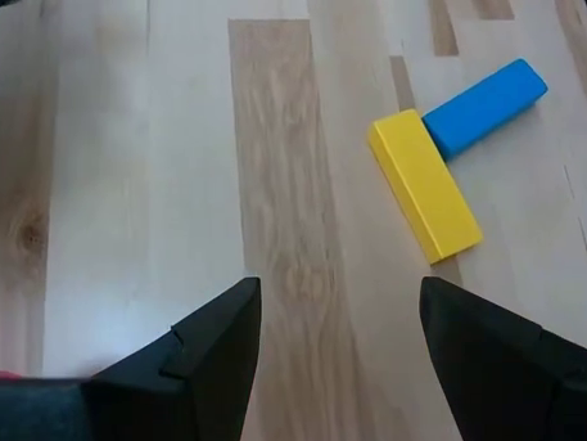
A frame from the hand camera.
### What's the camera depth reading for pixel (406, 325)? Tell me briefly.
Close to 0.193 m.

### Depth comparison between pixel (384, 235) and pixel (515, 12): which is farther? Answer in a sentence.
Pixel (515, 12) is the farther one.

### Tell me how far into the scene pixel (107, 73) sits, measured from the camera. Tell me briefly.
0.215 m or so.

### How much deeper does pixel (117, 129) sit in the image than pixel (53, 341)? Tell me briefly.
Something like 0.031 m.

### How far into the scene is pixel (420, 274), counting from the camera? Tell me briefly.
0.201 m or so.

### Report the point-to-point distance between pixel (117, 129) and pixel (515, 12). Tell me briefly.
Estimated: 0.246 m.

